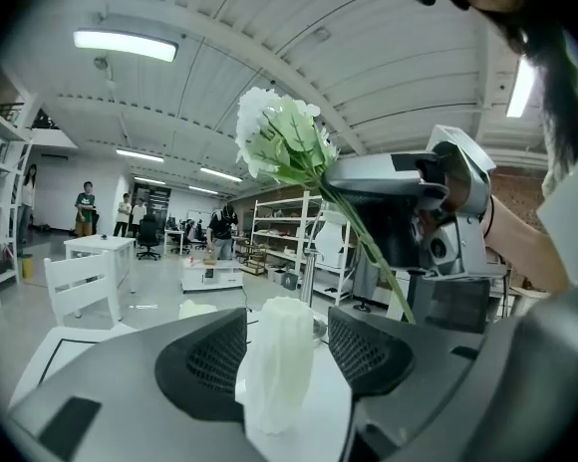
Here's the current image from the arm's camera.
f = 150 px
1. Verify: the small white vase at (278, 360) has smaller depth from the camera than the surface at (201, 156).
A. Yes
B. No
A
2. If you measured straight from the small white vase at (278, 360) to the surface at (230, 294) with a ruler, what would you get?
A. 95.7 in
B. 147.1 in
A
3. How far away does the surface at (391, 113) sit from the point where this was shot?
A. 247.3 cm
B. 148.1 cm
B
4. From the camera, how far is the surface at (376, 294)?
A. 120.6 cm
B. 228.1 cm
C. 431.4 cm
B
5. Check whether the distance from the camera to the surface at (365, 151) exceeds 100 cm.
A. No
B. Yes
B
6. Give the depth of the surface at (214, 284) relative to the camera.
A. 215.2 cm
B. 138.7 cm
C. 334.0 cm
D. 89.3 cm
A
